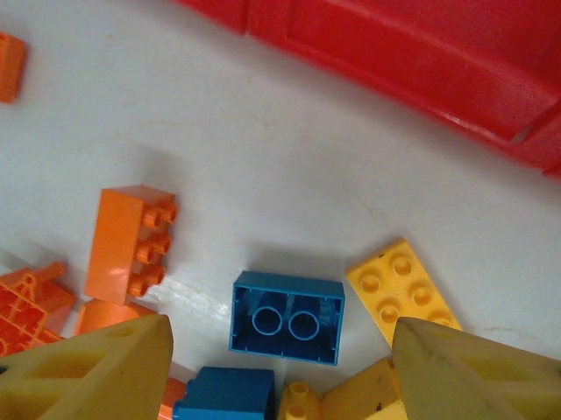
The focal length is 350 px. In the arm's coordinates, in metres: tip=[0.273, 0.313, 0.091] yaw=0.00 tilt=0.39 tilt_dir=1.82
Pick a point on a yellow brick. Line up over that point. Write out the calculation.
Yellow brick: at (392, 283)
Spot straight below the gripper: (298, 265)
Gap right in the image ≈ 0.042 m
Gap up in the image ≈ -0.005 m
Image right, in the arm's axes = (cos(yaw), sin(yaw)) = (cos(0.00), sin(0.00)) = (1.000, 0.000)
Image up, in the arm's axes = (-sin(yaw), cos(yaw)) = (0.000, 1.000)
Move = gap right * image right + gap up * image up = 0.042 * (1.000, 0.000) + (-0.005) * (0.000, 1.000) = (0.042, -0.005) m
New position = tip + move = (0.273, 0.313) + (0.042, -0.005) = (0.315, 0.308) m
Distance to move = sqrt(0.042^2 + (-0.005)^2) = 0.042 m
Lined up before moving (within 0.02 m)? 0.042 >= 0.02, so no
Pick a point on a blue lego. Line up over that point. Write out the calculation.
Blue lego: at (287, 317)
Spot straight below the gripper: (298, 265)
Gap right in the image ≈ -0.004 m
Gap up in the image ≈ -0.021 m
Image right, in the arm's axes = (cos(yaw), sin(yaw)) = (cos(0.00), sin(0.00)) = (1.000, 0.000)
Image up, in the arm's axes = (-sin(yaw), cos(yaw)) = (0.000, 1.000)
Move = gap right * image right + gap up * image up = -0.004 * (1.000, 0.000) + (-0.021) * (0.000, 1.000) = (-0.004, -0.021) m
New position = tip + move = (0.273, 0.313) + (-0.004, -0.021) = (0.269, 0.292) m
Distance to move = sqrt((-0.004)^2 + (-0.021)^2) = 0.021 m
Lined up before moving (within 0.02 m)? 0.021 >= 0.02, so no
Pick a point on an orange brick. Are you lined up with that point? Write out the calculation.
Orange brick: at (135, 214)
Spot straight below the gripper: (298, 265)
Gap right in the image ≈ -0.065 m
Gap up in the image ≈ 0.027 m
Image right, in the arm's axes = (cos(yaw), sin(yaw)) = (cos(0.00), sin(0.00)) = (1.000, 0.000)
Image up, in the arm's axes = (-sin(yaw), cos(yaw)) = (0.000, 1.000)
Move = gap right * image right + gap up * image up = -0.065 * (1.000, 0.000) + 0.027 * (0.000, 1.000) = (-0.065, 0.027) m
New position = tip + move = (0.273, 0.313) + (-0.065, 0.027) = (0.208, 0.340) m
Distance to move = sqrt((-0.065)^2 + 0.027^2) = 0.070 m
Lined up (within 0.02 m)? 0.070 >= 0.02, so no
